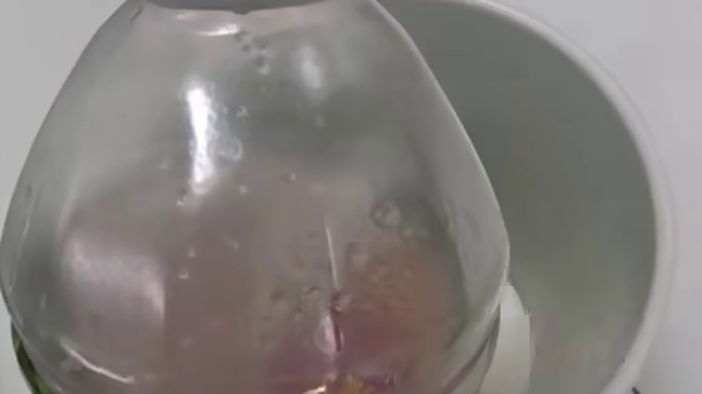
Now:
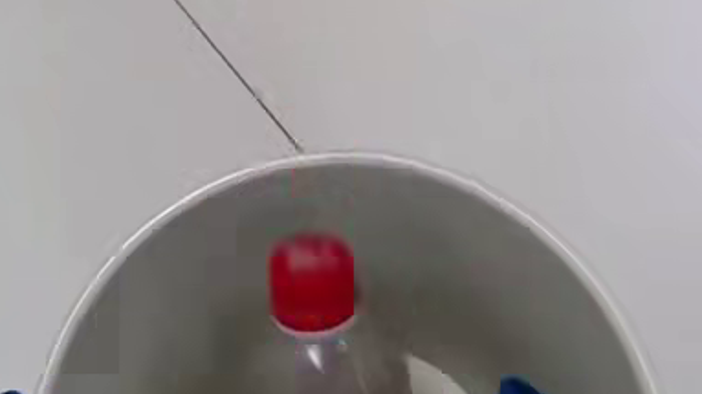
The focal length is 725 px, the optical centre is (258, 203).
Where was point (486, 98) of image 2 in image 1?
[522, 6]
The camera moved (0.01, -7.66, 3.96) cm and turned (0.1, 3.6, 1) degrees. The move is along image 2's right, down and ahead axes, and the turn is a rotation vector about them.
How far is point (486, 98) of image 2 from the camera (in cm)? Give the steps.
Match in image 1: (522, 6)
Lens distortion: small
With the camera's turn undone = (522, 6) rotated by (-0.1, -3.6, -1) degrees = (468, 7)
Shift in y = 7 − 98 = -91 px
Pixels from centre = 7 − 203 = -196 px
Depth = (focal length × move down − pixels from centre × move ahead) ÷ shift = (725 × (-7.66) − (-196) × 3.96) ÷ (-91) = (-5553.5 − (-776.16)) ÷ (-91) = -4777.34 ÷ (-91) = 52.5 cm
